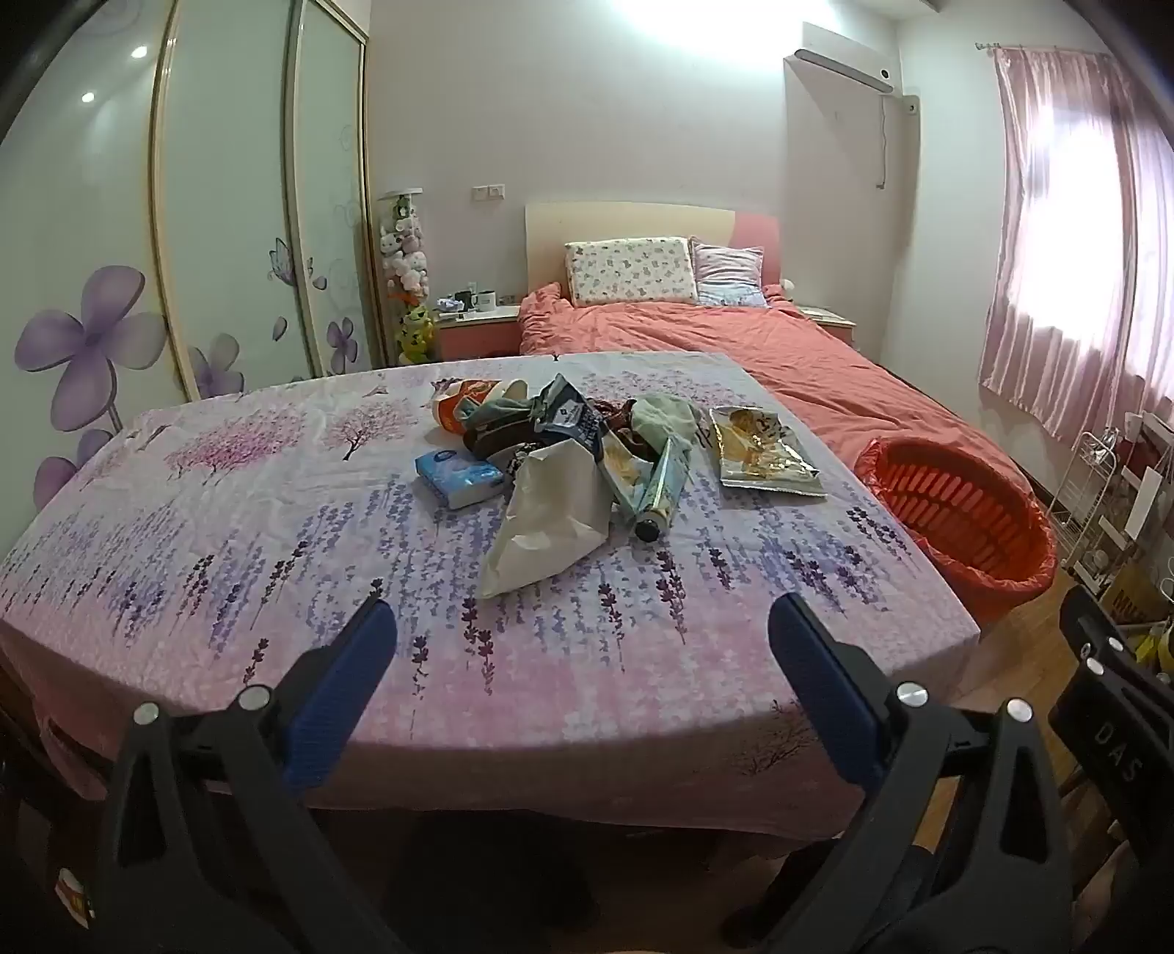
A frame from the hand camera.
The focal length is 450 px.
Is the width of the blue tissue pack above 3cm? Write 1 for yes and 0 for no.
1

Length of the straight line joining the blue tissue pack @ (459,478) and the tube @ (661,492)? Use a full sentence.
The vector from the blue tissue pack to the tube has a length of 15.7cm.

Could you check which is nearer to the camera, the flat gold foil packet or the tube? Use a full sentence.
Comparing the flat gold foil packet with the tube, the nearer to the camera is the tube.

